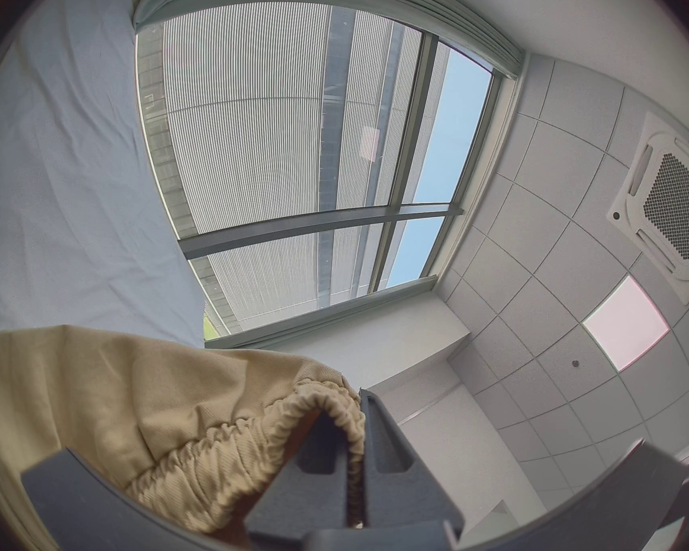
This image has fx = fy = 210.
Distance between point (471, 237) and point (398, 346) please
a) 6.57 metres b) 2.40 metres c) 1.45 metres d) 3.97 metres
c
point (179, 298) further from lens than point (462, 410)
a) Yes b) No
b
How far from the camera would you say point (443, 297) is?
a) 2.65 metres b) 5.33 metres
a
Which one is deeper in the image, point (387, 354) or point (271, 231)?
a) point (387, 354) b) point (271, 231)
a
Tell me the distance from the viewpoint to point (398, 346).
a) 2.12 metres b) 3.34 metres c) 1.34 metres
a
Check whether the distance from the camera to point (471, 237) is below 1 metre.
a) Yes b) No
b
